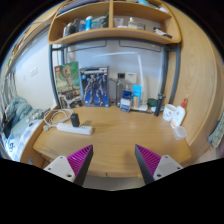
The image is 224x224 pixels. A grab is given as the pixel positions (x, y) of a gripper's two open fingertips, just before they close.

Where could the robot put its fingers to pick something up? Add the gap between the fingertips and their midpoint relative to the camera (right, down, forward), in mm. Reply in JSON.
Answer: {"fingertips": [[67, 120], [80, 121]], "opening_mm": 81, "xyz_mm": [-200, 49, 421]}

